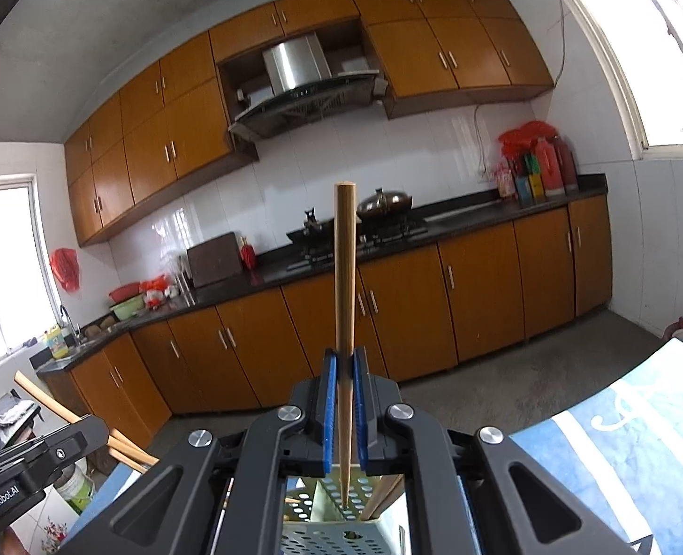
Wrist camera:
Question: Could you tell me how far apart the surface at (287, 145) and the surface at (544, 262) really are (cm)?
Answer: ~171.1 centimetres

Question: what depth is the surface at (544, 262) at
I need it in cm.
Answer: ~125.1 centimetres

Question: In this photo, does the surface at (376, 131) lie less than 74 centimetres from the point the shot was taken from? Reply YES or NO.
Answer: NO

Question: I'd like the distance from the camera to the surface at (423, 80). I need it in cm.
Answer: ~127.1 centimetres

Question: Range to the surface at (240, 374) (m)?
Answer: ~1.515 metres

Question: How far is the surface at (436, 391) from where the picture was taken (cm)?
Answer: ~135.6 centimetres

